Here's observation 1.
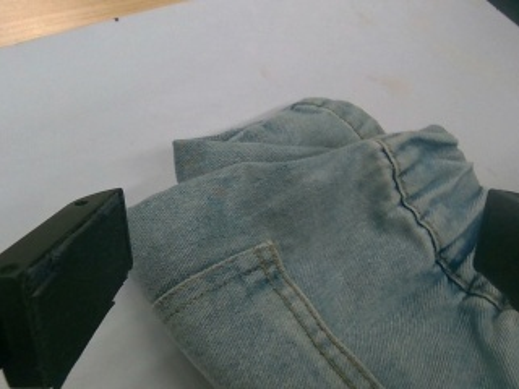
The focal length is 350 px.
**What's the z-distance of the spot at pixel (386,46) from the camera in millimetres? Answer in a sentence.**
The camera is 293 millimetres from the spot at pixel (386,46).

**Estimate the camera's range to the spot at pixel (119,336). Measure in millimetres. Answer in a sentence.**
Its depth is about 140 millimetres.

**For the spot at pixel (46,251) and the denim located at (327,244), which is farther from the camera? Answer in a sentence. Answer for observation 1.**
I'd go with the denim located at (327,244).

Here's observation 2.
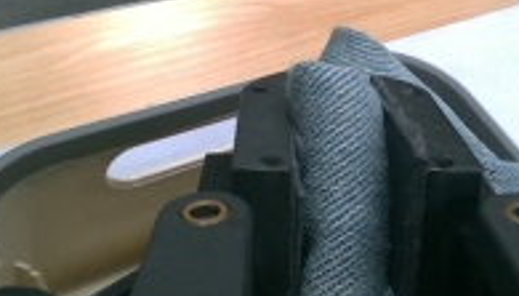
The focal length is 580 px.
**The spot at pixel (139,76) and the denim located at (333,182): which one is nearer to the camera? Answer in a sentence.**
The denim located at (333,182) is closer.

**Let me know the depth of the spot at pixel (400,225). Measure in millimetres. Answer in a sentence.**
It's about 86 millimetres away.

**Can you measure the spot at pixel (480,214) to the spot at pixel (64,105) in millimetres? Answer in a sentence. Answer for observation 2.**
My estimate is 295 millimetres.

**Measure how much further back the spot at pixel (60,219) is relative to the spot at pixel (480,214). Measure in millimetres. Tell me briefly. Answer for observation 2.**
Approximately 136 millimetres.

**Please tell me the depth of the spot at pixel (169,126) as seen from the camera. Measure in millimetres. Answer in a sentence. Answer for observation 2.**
Its depth is about 207 millimetres.

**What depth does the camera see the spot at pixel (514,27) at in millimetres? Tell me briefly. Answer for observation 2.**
Depth: 401 millimetres.

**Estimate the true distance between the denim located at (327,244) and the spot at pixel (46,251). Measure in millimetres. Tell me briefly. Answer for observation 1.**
Close to 103 millimetres.

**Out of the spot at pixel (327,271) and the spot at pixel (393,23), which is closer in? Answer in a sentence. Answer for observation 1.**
That's the spot at pixel (327,271).

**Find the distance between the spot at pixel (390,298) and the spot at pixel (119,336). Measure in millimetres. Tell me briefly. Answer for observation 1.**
About 108 millimetres apart.

